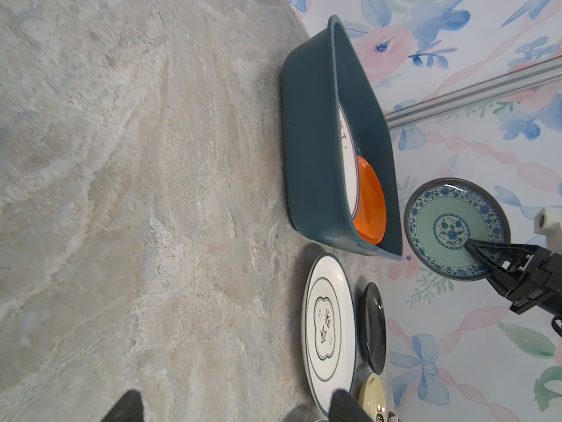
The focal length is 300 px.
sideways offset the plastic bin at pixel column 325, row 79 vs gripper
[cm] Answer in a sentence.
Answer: With respect to the gripper tips, the lateral displacement of the plastic bin at pixel column 325, row 79 is 8.6 cm right.
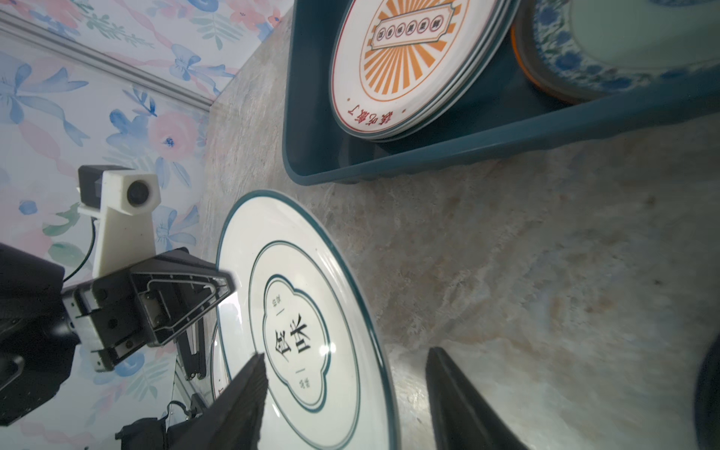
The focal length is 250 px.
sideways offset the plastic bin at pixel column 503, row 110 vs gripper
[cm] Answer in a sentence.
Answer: With respect to the gripper tips, the lateral displacement of the plastic bin at pixel column 503, row 110 is 11.0 cm right.
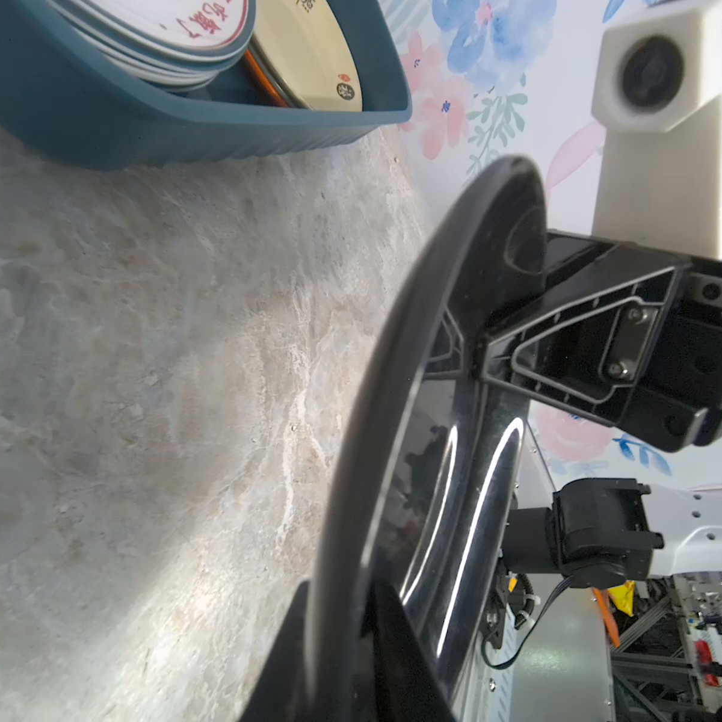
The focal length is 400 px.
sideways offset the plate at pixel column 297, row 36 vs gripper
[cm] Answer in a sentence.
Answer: With respect to the gripper tips, the lateral displacement of the plate at pixel column 297, row 36 is 4.5 cm left.
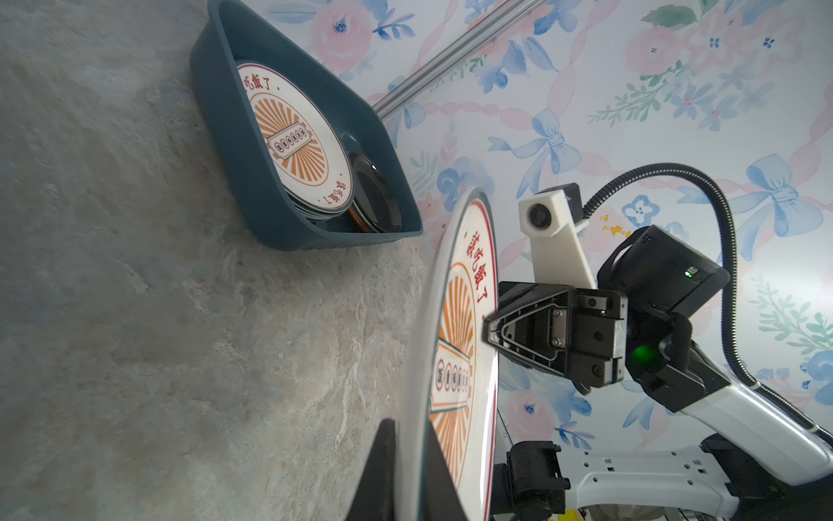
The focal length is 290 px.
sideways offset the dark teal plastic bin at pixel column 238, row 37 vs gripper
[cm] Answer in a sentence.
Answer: With respect to the gripper tips, the lateral displacement of the dark teal plastic bin at pixel column 238, row 37 is 18.4 cm left.
